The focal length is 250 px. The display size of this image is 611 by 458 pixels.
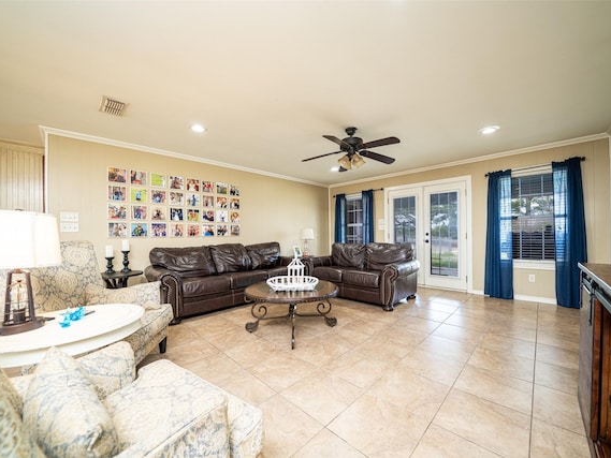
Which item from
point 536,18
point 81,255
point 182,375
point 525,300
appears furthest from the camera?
point 525,300

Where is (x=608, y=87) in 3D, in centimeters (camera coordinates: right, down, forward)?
(274, -128, 210)

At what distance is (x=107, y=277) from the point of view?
130 inches

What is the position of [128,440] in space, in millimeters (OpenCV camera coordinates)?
(-542, 653, 822)

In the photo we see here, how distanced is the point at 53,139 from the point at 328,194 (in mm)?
5199

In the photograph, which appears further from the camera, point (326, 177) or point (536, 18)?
point (326, 177)

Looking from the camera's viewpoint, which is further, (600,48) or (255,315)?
(255,315)

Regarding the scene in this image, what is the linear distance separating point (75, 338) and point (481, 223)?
17.2 ft

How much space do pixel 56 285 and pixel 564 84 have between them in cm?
481

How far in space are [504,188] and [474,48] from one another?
316 cm

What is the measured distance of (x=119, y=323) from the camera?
1.54 metres

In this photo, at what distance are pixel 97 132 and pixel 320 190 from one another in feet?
14.8

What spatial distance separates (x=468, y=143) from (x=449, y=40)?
2425 millimetres

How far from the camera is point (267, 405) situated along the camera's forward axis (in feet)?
5.59

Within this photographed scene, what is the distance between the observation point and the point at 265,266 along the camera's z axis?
4795mm

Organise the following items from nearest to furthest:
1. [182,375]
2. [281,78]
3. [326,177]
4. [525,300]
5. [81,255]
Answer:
[182,375] < [281,78] < [81,255] < [525,300] < [326,177]

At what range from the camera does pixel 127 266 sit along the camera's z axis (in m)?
3.77

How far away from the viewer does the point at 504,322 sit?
2953 millimetres

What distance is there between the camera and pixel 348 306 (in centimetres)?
387

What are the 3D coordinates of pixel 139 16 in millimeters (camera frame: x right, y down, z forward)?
(-991, -1284, 1595)

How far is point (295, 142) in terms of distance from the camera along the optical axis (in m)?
3.65

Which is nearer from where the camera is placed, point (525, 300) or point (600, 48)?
point (600, 48)

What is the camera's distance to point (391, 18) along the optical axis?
4.97ft
